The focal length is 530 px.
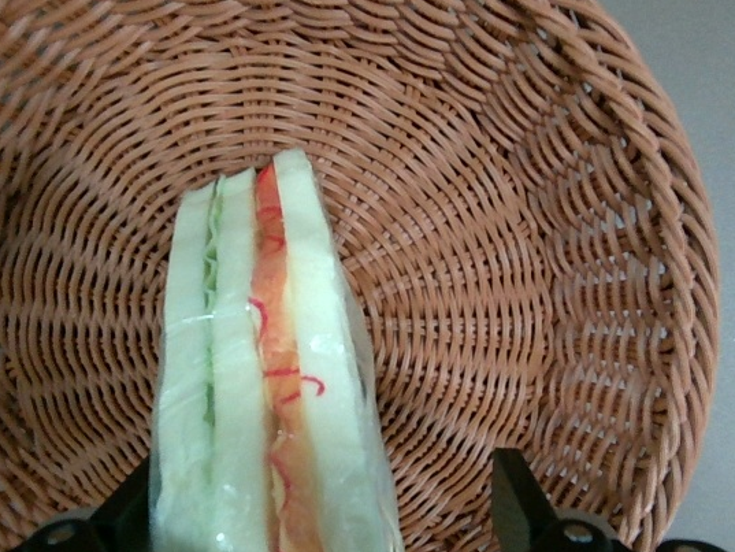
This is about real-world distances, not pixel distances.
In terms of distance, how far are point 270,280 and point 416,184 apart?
77mm

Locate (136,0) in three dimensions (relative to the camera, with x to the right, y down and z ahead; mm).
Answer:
(-76, -90, 178)

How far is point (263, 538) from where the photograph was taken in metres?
0.109

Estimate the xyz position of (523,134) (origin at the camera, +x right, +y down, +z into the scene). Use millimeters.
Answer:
(56, -50, 189)

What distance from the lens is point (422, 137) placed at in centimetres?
19.7

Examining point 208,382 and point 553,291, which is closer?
point 208,382

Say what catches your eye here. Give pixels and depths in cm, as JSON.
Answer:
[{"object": "sandwich", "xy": [268, 406], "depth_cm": 12.5}]

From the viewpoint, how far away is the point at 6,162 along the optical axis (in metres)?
0.196

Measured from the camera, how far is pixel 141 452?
0.684ft

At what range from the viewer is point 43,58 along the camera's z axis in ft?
0.594

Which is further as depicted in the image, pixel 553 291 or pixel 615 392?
pixel 553 291

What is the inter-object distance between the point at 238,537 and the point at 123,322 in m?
0.121

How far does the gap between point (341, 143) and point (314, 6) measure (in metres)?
0.046

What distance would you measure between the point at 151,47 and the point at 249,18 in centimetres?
3.7

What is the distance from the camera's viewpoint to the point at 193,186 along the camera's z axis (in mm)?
196

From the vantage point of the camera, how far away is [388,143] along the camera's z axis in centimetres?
19.7

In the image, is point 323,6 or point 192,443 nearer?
point 192,443

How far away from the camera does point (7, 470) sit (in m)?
0.205
